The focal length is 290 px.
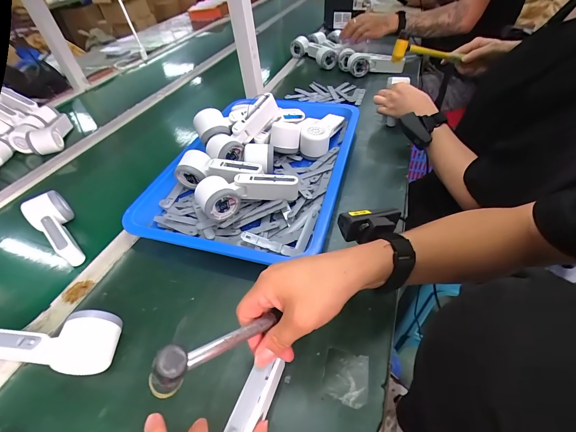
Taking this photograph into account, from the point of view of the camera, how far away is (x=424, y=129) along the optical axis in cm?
52.7

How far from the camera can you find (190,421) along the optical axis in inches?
11.28

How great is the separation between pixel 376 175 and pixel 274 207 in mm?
220

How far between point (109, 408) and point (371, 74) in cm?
98.9

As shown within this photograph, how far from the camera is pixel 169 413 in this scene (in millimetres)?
290

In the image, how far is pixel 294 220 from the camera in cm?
45.5

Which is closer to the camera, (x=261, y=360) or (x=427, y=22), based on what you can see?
(x=261, y=360)

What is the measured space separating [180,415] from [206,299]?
0.434ft

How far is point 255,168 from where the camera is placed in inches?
18.86

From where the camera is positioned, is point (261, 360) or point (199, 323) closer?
point (261, 360)

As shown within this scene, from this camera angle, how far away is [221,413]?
29.1 centimetres

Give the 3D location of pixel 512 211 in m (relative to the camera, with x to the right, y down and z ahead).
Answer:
(0.263, -0.005, 0.336)

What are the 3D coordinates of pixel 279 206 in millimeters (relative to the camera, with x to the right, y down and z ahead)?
(-14, -16, 464)

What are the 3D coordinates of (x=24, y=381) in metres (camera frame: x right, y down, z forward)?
(-0.299, 0.188, 0.325)

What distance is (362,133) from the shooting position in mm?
643

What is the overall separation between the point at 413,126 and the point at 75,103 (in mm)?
1256

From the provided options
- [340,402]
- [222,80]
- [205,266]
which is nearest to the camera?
[340,402]

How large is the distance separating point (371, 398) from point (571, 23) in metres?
0.574

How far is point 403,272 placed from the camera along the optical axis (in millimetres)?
292

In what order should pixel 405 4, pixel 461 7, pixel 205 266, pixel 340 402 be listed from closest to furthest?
pixel 340 402 < pixel 205 266 < pixel 461 7 < pixel 405 4

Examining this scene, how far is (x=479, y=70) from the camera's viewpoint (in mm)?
671

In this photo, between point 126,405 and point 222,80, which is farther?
point 222,80

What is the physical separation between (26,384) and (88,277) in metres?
0.142
